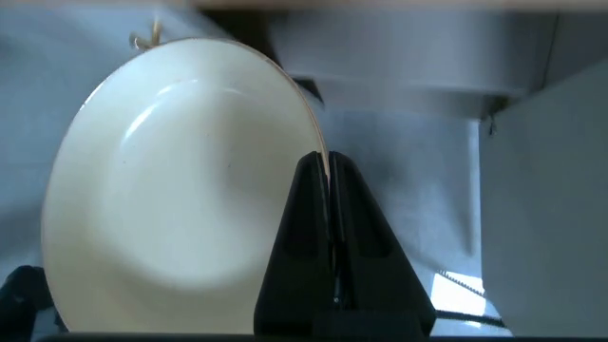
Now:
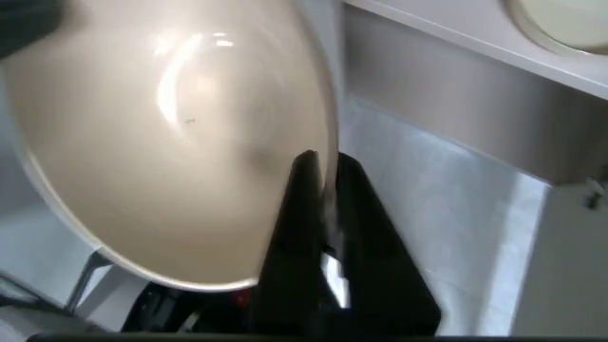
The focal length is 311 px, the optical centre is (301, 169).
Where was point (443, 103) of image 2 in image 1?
[391, 88]
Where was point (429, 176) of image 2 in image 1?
[406, 138]
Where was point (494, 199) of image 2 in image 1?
[458, 141]
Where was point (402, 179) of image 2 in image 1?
[387, 146]
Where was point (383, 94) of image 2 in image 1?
[349, 95]
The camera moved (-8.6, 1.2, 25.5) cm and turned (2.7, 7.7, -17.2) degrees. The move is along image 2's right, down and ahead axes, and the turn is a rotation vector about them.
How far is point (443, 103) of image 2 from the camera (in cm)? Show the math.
Match in image 1: (391, 88)
Lens distortion: small
Without the rotation = (391, 88) rotated by (-2.7, -7.7, 17.2) degrees = (364, 128)
Disparity in x = 364 - 443 = -79 px
Pixels from centre = 364 - 301 = 63 px
Depth = (focal length * move right - pixels from centre * move ahead) / disparity = (311 * (-8.6) - 63 * 25.5) / (-79) = (-2674.6 - 1606.5) / (-79) = -4281.1 / (-79) = 54.2 cm
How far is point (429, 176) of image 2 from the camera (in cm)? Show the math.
Match in image 1: (406, 138)
Lens distortion: small
Without the rotation = (406, 138) rotated by (-2.7, -7.7, 17.2) degrees = (364, 178)
Disparity in x = 364 - 429 = -65 px
Pixels from centre = 364 - 301 = 63 px
Depth = (focal length * move right - pixels from centre * move ahead) / disparity = (311 * (-8.6) - 63 * 25.5) / (-65) = (-2674.6 - 1606.5) / (-65) = -4281.1 / (-65) = 65.9 cm
